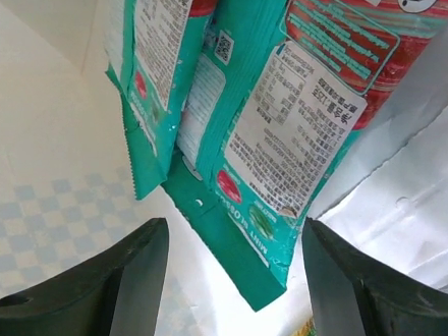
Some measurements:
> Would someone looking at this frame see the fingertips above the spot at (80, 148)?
No.
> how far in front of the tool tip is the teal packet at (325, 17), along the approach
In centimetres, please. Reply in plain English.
For the fingertips to be even with the teal packet at (325, 17), the arm must advance 5.5 cm.
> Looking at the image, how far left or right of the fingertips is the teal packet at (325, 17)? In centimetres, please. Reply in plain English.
I need to move sideways to line up with the teal packet at (325, 17), and the move is 3.3 cm right.
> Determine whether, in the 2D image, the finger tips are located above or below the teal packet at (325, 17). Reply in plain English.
The finger tips appear below the teal packet at (325, 17) in the 2D image.
